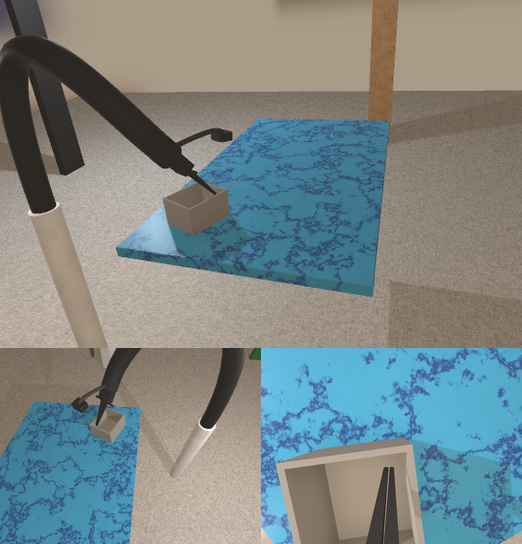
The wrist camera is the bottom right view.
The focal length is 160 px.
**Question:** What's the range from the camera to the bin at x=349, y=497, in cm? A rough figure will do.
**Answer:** 22 cm

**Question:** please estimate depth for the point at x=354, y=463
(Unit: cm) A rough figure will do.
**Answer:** 21 cm

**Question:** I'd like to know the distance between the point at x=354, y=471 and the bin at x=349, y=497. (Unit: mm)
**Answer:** 37 mm

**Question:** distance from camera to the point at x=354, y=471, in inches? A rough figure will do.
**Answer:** 8 in

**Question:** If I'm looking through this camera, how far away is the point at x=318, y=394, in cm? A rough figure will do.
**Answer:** 20 cm

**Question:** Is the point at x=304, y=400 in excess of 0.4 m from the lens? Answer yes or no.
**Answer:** No

